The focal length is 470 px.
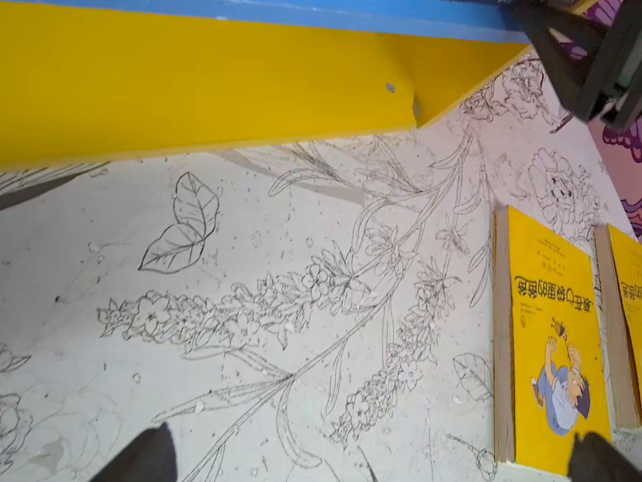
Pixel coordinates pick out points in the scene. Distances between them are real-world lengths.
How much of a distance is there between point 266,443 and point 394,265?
15.3 centimetres

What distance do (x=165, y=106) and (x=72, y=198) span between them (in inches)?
2.96

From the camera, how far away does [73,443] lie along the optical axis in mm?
251

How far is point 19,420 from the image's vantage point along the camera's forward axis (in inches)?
9.59

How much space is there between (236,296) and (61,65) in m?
0.163

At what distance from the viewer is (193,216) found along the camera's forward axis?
0.309m

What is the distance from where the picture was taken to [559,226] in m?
0.507

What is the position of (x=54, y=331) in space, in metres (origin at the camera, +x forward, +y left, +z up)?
(0.258, 0.132, -0.041)

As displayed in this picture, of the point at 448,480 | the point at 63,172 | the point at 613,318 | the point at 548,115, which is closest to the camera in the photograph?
the point at 63,172

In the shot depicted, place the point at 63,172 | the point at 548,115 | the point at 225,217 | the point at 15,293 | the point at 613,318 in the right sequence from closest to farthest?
1. the point at 15,293
2. the point at 63,172
3. the point at 225,217
4. the point at 613,318
5. the point at 548,115

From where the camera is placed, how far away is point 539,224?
0.460m

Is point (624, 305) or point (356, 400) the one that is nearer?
point (356, 400)

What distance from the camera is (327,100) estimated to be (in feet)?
1.224

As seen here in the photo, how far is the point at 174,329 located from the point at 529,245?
0.327 m

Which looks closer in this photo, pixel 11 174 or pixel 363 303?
pixel 11 174

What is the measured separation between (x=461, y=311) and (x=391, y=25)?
241mm

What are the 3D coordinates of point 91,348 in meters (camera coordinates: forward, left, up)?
(0.264, 0.117, -0.050)

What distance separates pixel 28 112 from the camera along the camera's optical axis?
268 mm

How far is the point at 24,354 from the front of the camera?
25.0 cm

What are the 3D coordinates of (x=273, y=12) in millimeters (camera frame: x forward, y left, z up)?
(201, 21, 94)

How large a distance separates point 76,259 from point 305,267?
0.136m

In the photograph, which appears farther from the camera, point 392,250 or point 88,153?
point 392,250

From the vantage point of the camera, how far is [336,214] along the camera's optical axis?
36.1 centimetres
